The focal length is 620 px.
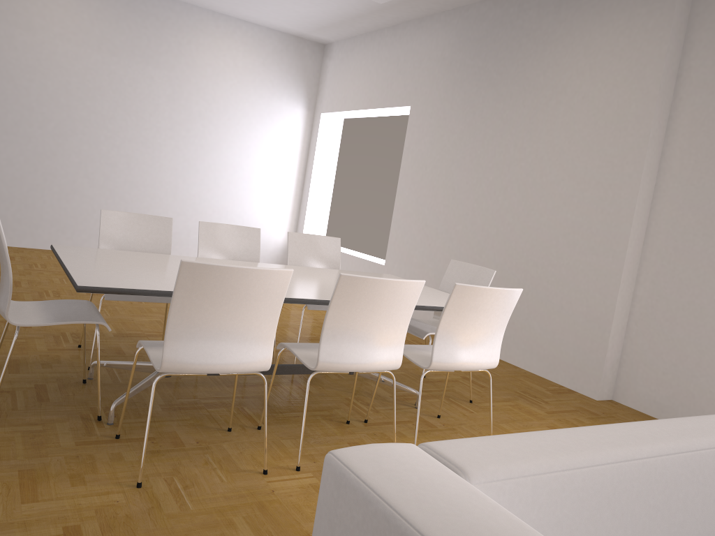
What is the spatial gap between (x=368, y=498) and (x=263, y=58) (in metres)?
8.81

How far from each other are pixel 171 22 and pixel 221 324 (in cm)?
694

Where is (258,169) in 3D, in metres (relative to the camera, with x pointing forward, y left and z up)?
(9.21, 1.47, 1.28)

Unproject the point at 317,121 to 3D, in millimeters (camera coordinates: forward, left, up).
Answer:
(9421, 611, 2029)

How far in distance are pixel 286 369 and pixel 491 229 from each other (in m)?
2.97

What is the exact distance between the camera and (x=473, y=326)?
3220 millimetres

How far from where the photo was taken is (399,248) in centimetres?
731

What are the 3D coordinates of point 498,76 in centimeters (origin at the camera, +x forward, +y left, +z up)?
(613, -140, 177)

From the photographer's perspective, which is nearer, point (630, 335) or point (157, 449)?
point (157, 449)

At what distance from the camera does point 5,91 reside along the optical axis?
7.43 meters

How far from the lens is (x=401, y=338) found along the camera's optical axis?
9.96 feet

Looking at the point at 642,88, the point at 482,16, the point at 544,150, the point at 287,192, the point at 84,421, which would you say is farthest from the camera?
the point at 287,192

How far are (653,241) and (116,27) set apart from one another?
683 centimetres

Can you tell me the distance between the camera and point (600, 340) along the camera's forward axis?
488cm

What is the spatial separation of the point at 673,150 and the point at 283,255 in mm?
6135

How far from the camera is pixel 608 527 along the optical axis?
3.77 ft

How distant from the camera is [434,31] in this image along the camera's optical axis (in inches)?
279

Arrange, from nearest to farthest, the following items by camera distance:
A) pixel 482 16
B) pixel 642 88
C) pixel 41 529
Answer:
pixel 41 529 < pixel 642 88 < pixel 482 16

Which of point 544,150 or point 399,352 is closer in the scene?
point 399,352

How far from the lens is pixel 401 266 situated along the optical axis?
7.24 metres

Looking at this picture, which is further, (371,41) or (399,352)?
(371,41)

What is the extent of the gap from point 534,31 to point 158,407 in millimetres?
4680

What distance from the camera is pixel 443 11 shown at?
6.99 metres
